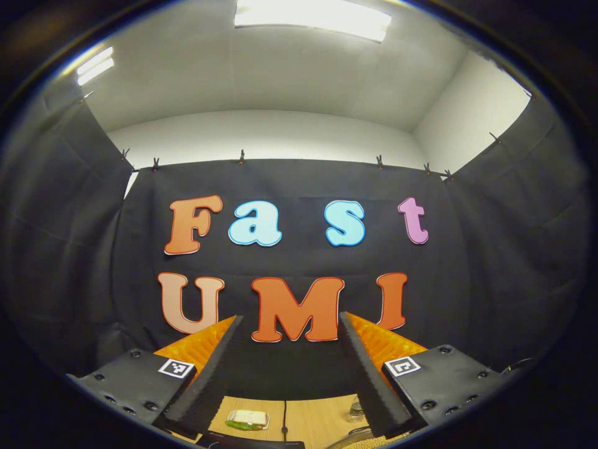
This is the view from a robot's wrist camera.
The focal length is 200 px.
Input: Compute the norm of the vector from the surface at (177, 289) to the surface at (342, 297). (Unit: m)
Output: 0.669
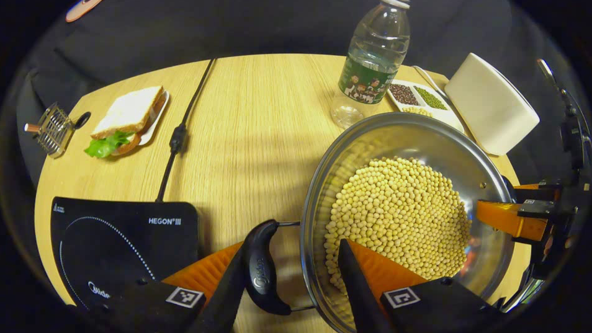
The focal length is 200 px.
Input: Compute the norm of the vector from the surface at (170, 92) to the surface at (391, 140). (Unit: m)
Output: 0.358
